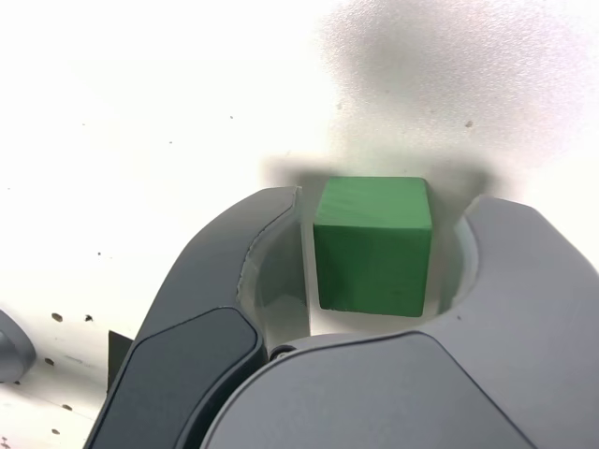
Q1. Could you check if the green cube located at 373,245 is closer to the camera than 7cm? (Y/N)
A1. N

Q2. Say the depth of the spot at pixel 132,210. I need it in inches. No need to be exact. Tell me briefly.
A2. The spot at pixel 132,210 is at a depth of 8in.

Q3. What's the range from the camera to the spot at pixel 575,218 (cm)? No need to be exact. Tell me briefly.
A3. Relative to the camera, the spot at pixel 575,218 sits at a depth of 15cm.

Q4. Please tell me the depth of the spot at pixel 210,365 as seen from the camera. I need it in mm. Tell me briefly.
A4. Seen from the camera, the spot at pixel 210,365 lies at a depth of 65mm.

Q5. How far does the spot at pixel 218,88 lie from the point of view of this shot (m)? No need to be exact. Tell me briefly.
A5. The spot at pixel 218,88 appears at a camera distance of 0.15m.

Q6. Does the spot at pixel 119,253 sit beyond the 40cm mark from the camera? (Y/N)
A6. N

